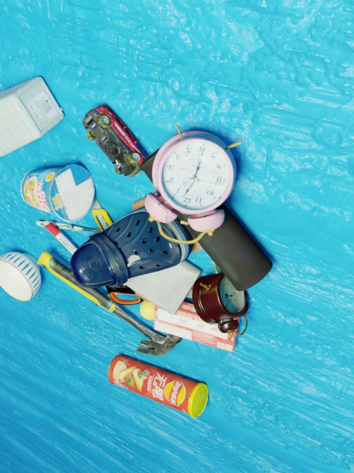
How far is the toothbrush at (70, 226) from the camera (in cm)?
116.2
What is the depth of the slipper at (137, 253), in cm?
98.8
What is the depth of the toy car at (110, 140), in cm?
92.3
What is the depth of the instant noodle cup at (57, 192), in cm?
106.1
